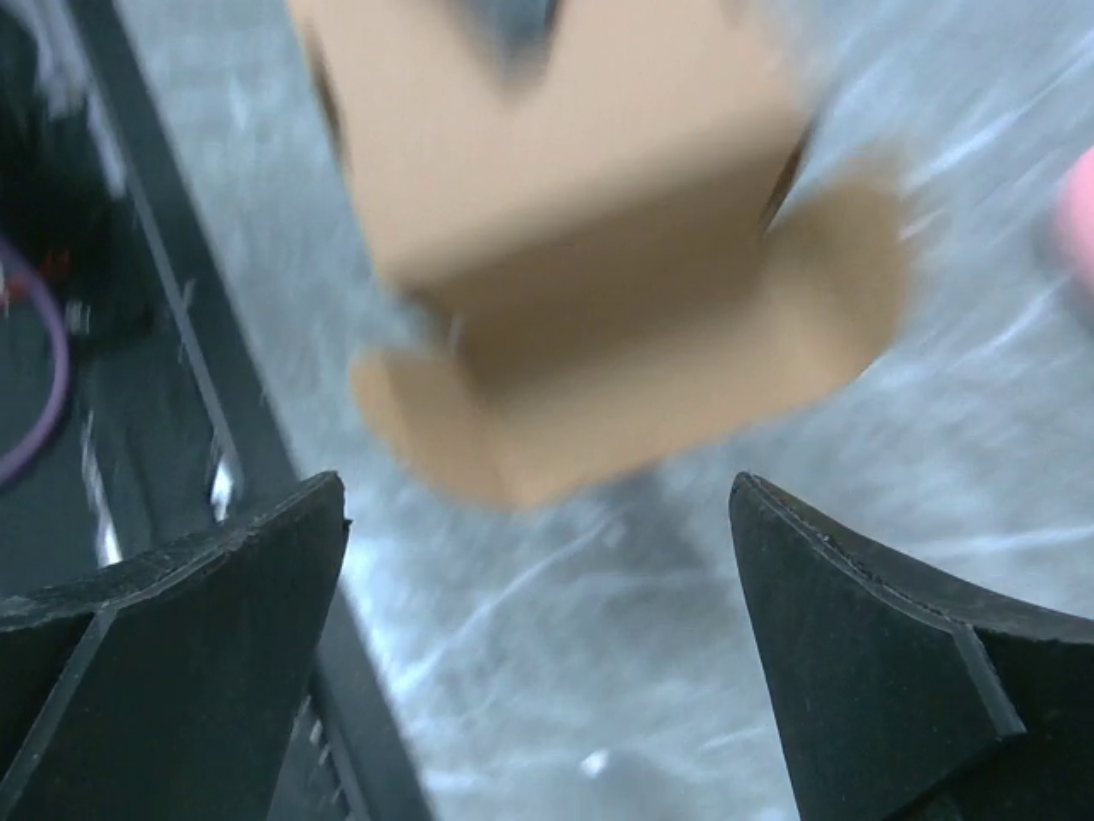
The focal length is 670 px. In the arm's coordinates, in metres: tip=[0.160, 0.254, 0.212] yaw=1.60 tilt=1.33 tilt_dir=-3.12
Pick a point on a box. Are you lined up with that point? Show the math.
Box: at (575, 214)
Where the gripper would land if lowered vertically: (553, 623)
Gap right in the image ≈ 0.010 m
Gap up in the image ≈ 0.060 m
Image right, in the arm's axes = (cos(yaw), sin(yaw)) = (cos(1.60), sin(1.60)) = (-0.029, 1.000)
Image up, in the arm's axes = (-sin(yaw), cos(yaw)) = (-1.000, -0.029)
Move = gap right · image right + gap up · image up = 0.010 · (-0.029, 1.000) + 0.060 · (-1.000, -0.029) = (-0.060, 0.008) m
Target = tip + move = (0.160, 0.254) + (-0.060, 0.008) = (0.100, 0.262) m
Distance to move = √((-0.060)² + 0.008²) = 0.061 m
Lined up (within 0.02 m)? 0.061 ≥ 0.02, so no
